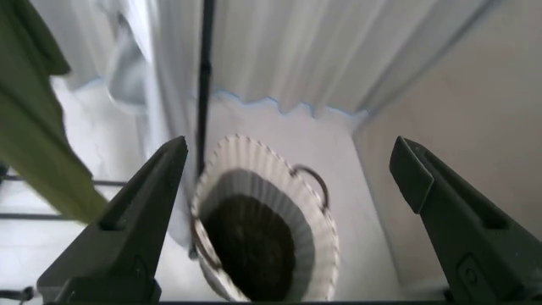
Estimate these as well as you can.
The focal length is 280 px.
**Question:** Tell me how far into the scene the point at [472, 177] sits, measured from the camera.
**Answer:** 92.5 cm

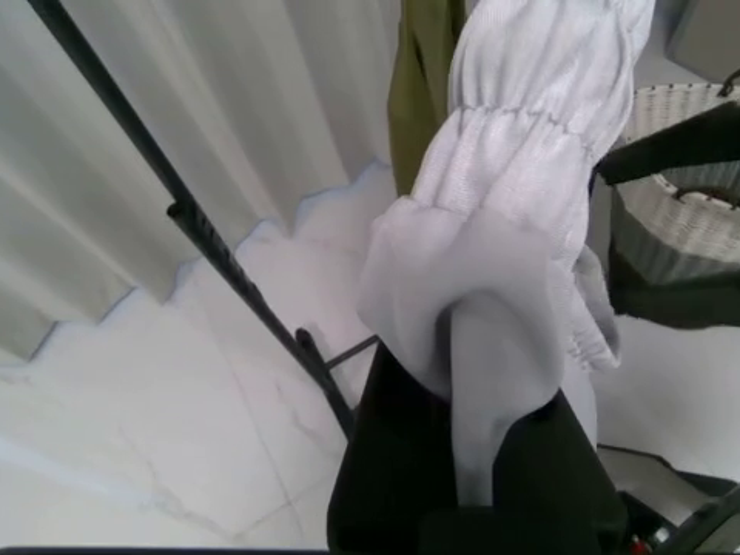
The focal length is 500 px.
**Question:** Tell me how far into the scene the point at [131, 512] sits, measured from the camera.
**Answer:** 118.8 cm

